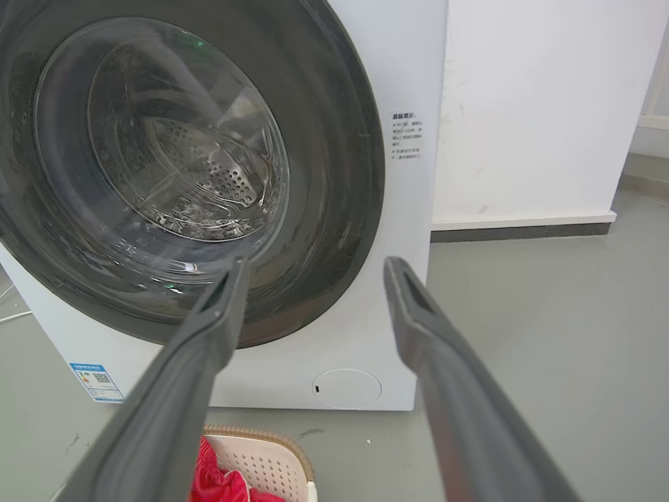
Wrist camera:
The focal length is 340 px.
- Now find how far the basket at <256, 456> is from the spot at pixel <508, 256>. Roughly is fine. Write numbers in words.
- eighty-six centimetres
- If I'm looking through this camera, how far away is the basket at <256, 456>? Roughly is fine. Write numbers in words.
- forty-seven centimetres
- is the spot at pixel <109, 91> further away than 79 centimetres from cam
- no
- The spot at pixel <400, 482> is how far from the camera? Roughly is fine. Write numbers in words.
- fifty-three centimetres
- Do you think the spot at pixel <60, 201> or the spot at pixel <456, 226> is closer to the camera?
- the spot at pixel <60, 201>
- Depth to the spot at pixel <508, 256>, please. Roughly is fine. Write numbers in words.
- one hundred two centimetres
